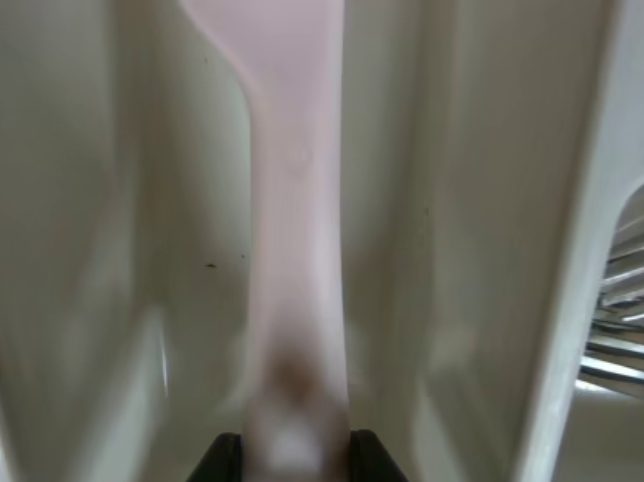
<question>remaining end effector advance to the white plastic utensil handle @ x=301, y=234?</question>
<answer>Looks like 0.3 in.</answer>
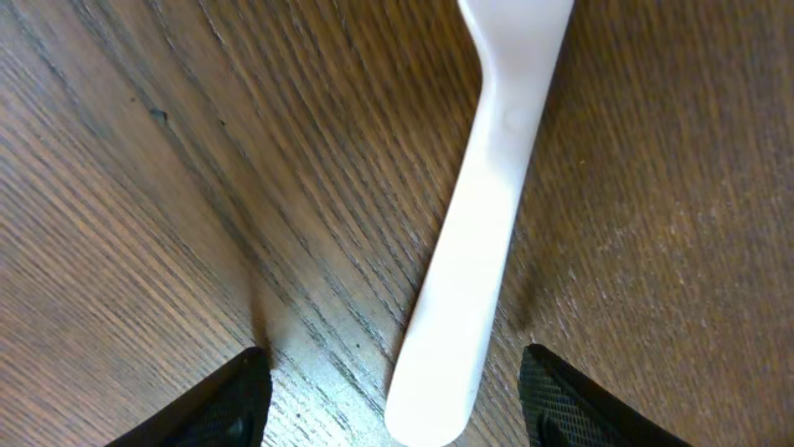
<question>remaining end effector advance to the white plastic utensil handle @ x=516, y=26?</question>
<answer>Looks like 0.5 in.</answer>
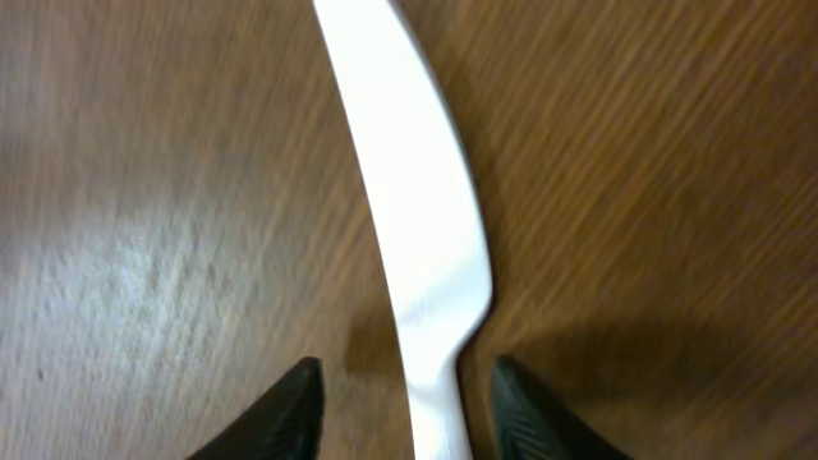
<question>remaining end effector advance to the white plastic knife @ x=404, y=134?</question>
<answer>Looks like 0.5 in.</answer>
